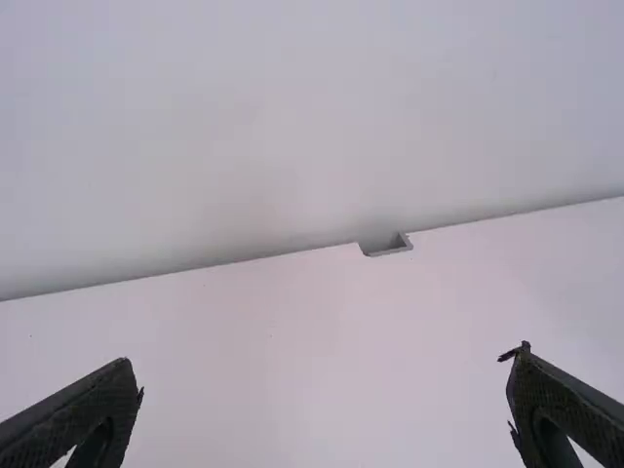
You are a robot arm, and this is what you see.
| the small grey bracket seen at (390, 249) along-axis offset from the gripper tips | 39.4 cm. |
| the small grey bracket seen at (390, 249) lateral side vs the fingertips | Right. |
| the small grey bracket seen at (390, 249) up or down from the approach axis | Down. |
